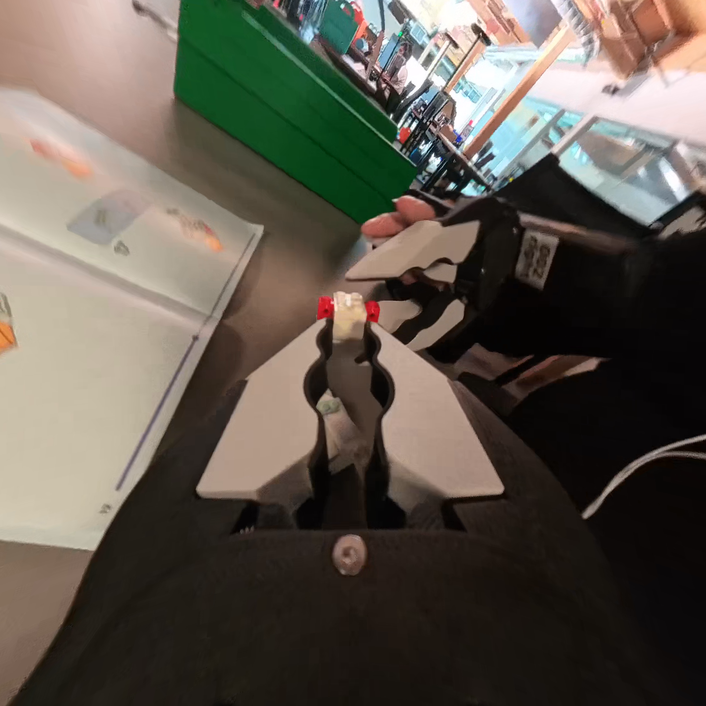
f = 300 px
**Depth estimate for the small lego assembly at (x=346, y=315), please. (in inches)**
Its depth is about 5.7 in.

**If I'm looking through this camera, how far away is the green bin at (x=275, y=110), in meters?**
0.327 m, roughly.

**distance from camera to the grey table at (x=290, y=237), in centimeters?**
About 30.0 cm.

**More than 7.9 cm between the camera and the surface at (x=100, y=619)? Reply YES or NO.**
NO

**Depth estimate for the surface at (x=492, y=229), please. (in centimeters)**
It's 20.2 cm away.

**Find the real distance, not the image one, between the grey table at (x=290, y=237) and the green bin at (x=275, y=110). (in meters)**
Roughly 0.155 m.

